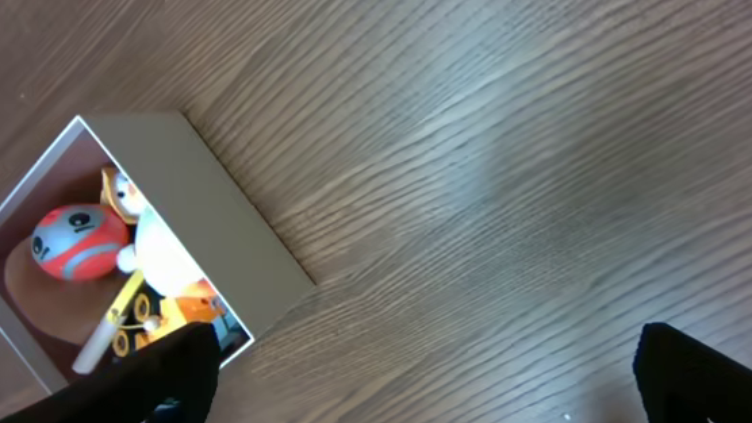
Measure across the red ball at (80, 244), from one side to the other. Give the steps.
True size ≈ 5.5 cm
Edges: (76, 206), (84, 279)
Size in pixels = √((84 − 76)² + (279 − 206)²) = 73 px
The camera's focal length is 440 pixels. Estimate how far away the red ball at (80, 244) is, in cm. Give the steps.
Distance = focal length × true size ÷ size in pixels = 440 × 5.5 ÷ 73 = 33.2 cm
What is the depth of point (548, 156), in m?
0.310
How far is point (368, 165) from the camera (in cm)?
34.4
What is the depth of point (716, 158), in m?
0.285
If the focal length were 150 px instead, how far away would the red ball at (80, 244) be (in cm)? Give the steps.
Distance = focal length × true size ÷ size in pixels = 150 × 5.5 ÷ 73 = 11.3 cm
